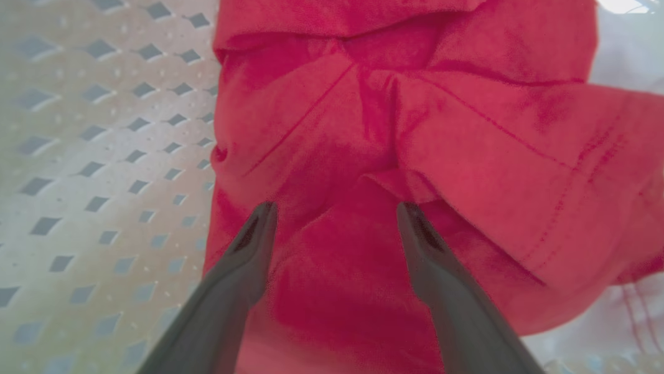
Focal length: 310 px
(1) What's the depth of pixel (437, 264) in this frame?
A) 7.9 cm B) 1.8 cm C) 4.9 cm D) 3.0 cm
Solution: A)
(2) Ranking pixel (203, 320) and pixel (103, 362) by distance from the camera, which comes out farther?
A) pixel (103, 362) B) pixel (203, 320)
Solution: A)
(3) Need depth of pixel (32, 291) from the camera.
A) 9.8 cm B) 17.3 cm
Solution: A)
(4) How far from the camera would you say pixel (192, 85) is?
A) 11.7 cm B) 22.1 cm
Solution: A)
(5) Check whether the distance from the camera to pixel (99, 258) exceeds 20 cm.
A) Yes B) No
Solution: B)
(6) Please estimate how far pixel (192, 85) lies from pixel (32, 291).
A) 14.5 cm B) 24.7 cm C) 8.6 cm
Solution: C)
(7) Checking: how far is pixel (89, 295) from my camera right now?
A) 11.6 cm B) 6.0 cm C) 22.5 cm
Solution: A)
